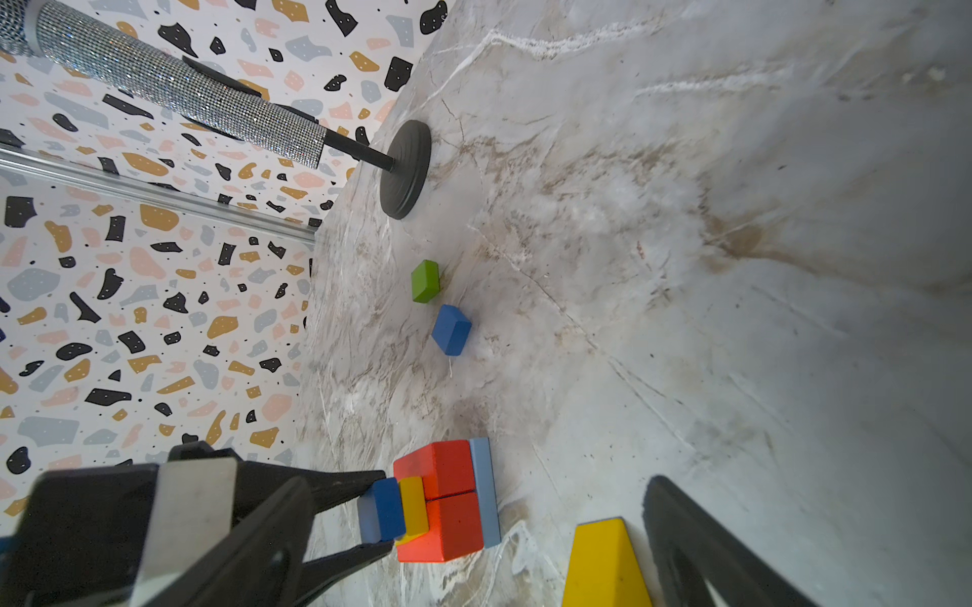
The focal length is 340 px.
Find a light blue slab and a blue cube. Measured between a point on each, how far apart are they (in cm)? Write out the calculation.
Light blue slab: pixel (477, 443), depth ≈ 23.4 cm
Blue cube: pixel (450, 332), depth ≈ 27.4 cm
Offset in the image plane ≈ 7.2 cm
Depth offset = 27.4 - 23.4 = 4.0 cm
Total distance = √(offset in the image plane² + depth offset²) = √(7.2² + 4.0²) = 8.2 cm
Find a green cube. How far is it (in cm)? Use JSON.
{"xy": [427, 272], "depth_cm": 32.5}
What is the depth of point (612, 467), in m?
0.167
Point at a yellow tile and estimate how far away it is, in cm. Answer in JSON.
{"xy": [605, 580], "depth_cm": 14.1}
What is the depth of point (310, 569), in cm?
16.1
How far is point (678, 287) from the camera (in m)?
0.154
